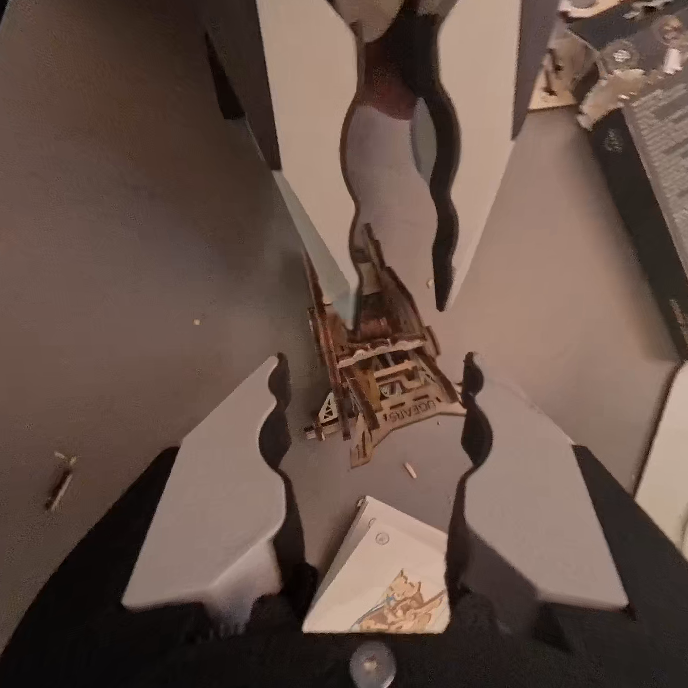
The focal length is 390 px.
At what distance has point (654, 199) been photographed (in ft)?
0.705

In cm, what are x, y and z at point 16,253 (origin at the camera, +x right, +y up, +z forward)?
(-14.1, 3.7, 19.2)

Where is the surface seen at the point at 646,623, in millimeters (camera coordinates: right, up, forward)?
(44, -41, 49)

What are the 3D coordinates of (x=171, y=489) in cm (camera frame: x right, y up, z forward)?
(-3.4, -3.0, 7.9)

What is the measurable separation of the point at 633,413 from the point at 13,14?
371mm

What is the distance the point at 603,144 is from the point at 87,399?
30.4cm

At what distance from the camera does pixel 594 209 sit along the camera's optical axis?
237 millimetres

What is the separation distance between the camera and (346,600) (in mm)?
187

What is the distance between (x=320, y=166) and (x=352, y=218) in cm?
1.8

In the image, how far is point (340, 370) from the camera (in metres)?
0.161

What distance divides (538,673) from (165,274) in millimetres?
204

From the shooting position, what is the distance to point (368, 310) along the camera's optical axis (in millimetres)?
175

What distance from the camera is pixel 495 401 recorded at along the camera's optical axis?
101 mm

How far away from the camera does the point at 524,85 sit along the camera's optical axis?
127mm

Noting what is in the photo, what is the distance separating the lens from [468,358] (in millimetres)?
125

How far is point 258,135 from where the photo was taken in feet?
0.400
